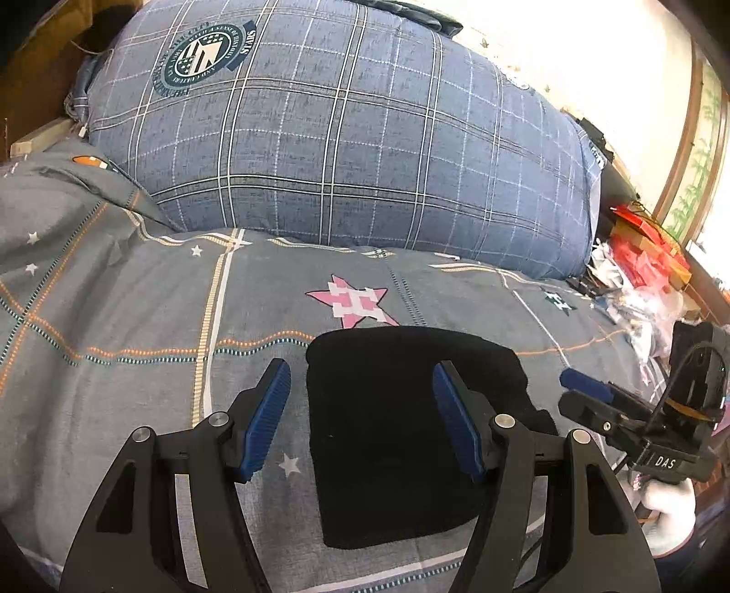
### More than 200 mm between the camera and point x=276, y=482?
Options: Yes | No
No

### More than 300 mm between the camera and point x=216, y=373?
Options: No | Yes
No

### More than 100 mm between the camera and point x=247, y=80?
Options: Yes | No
Yes

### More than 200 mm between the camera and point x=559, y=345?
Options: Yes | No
Yes

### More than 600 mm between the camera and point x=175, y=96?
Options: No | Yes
No

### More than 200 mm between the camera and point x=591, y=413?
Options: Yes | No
No

